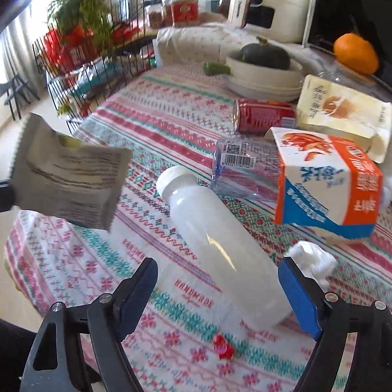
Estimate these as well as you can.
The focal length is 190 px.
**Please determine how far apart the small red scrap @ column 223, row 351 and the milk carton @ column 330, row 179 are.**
It's about 18.2 cm.

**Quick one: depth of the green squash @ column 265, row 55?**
The camera is 24.1 cm from the green squash @ column 265, row 55.

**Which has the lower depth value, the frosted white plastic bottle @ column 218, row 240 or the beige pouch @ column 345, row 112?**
It looks like the frosted white plastic bottle is nearer.

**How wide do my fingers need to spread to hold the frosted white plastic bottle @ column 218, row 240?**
About 4.7 cm.

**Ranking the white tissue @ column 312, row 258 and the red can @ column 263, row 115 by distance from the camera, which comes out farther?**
Farther: the red can

